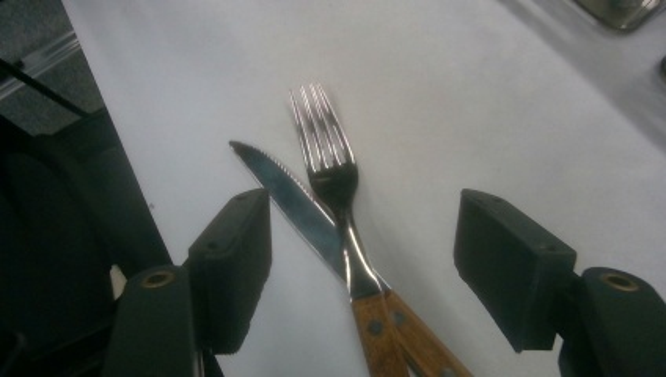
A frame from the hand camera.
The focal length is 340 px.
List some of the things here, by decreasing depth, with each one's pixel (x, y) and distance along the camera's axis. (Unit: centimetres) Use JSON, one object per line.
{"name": "black chair", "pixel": [73, 208], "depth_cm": 24.7}
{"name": "knife with wooden handle", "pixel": [387, 311], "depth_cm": 13.0}
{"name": "fork with wooden handle", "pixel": [390, 333], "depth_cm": 12.8}

